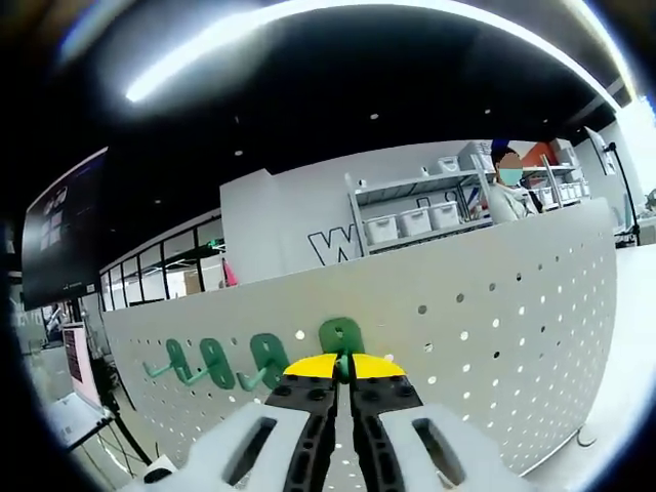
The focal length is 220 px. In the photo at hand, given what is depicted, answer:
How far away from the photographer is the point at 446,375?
0.116m

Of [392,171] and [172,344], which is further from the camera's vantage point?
[392,171]

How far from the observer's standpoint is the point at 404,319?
4.75 inches

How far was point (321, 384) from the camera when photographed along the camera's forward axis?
0.071 m

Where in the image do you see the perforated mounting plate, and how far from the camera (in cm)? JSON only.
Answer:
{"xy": [492, 338], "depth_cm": 11.4}

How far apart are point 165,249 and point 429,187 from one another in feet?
16.000

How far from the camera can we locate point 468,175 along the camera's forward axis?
2166mm

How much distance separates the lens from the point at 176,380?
0.137 metres

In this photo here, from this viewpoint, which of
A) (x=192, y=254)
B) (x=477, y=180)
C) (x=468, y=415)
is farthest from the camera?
(x=192, y=254)

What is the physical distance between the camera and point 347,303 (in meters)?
0.124

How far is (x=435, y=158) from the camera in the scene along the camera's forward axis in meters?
2.676

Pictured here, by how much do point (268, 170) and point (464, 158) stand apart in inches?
104.72

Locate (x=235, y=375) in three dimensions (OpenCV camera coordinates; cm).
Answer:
(-8.0, 9.3, 13.0)

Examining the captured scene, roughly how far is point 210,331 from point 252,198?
9.624 ft

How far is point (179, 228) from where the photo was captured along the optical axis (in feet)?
11.193

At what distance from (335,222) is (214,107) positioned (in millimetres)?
1993

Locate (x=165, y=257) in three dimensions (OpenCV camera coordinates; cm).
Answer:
(-361.8, 12.5, 339.6)

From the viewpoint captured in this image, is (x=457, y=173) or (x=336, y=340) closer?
(x=336, y=340)
